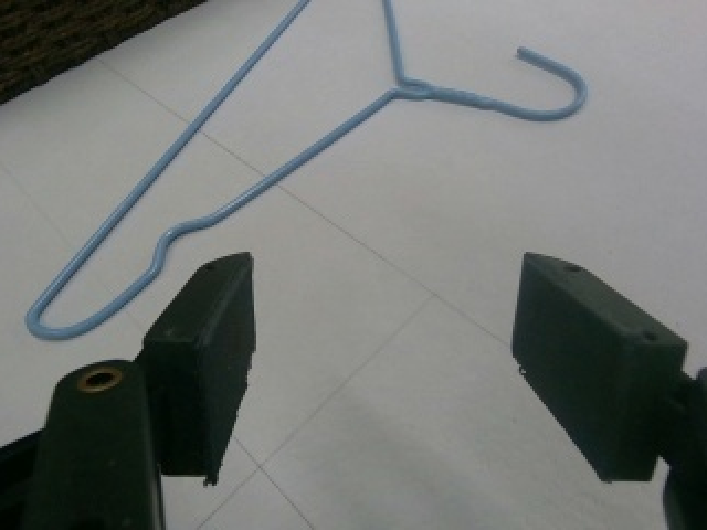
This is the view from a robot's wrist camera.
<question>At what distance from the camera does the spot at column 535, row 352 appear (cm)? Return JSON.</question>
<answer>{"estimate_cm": 9.6}</answer>
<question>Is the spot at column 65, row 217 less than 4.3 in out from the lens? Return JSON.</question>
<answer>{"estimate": false}</answer>
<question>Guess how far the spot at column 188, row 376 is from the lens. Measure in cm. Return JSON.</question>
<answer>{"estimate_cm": 6.8}</answer>
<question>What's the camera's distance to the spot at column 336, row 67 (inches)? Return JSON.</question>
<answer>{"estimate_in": 11.6}</answer>
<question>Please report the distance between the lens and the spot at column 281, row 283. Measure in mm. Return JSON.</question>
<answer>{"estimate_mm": 203}</answer>
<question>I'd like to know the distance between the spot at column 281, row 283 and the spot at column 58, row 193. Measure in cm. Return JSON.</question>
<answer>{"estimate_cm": 14.0}</answer>
